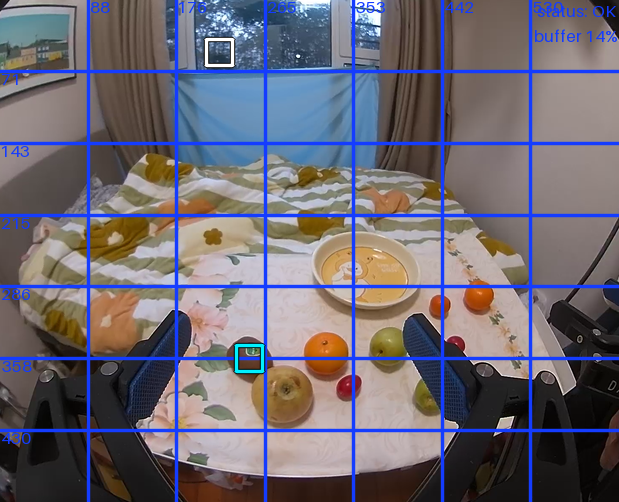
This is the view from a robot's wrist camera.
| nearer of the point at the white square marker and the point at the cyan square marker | The point at the cyan square marker |
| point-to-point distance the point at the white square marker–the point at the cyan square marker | 1.668 metres |
